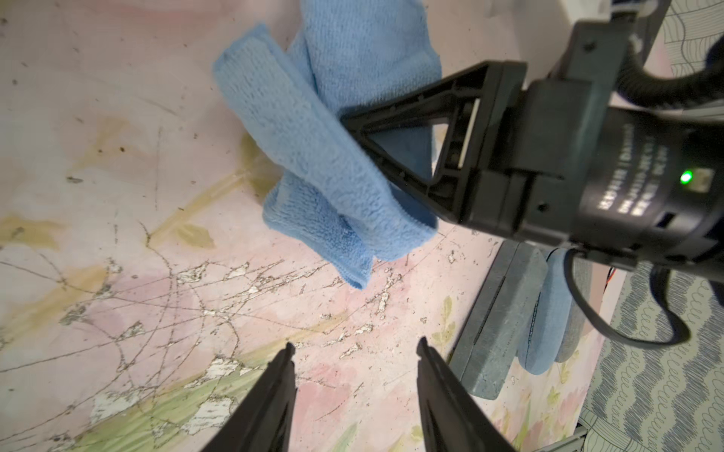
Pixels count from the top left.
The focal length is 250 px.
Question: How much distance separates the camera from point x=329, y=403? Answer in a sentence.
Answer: I'd say 21 centimetres.

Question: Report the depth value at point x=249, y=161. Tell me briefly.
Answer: Roughly 15 centimetres from the viewpoint.

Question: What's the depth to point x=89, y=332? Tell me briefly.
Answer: Depth: 13 centimetres.

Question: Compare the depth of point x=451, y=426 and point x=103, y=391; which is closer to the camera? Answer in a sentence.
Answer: Point x=451, y=426 is closer.

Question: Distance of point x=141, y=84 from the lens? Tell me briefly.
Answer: Approximately 12 centimetres.

